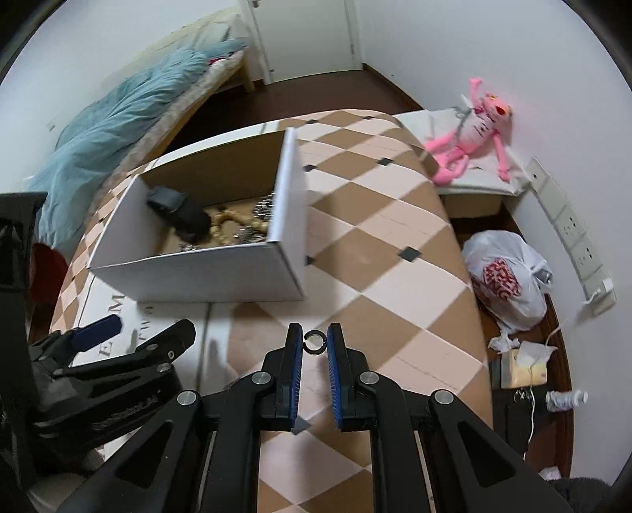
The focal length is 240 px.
1. Depth comparison between the pink plush toy at (474, 134) and the plastic bag at (510, 276): which is farther?
pink plush toy
2. pixel (400, 71) further than 80 cm from cam
Yes
3. Pixel (447, 95) or the round table at (375, 253), which one's closer?
round table at (375, 253)
4. Which has the lower depth value, pixel (168, 342) or pixel (271, 119)?
pixel (168, 342)
